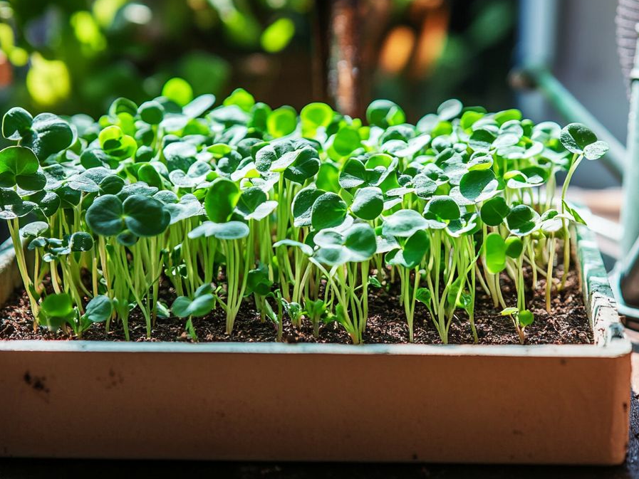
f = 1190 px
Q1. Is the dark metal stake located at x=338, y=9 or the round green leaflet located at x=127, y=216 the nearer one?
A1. the round green leaflet

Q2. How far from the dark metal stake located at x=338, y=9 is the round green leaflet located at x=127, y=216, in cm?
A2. 33.2 centimeters

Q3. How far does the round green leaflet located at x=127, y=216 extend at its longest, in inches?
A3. 1.1 inches

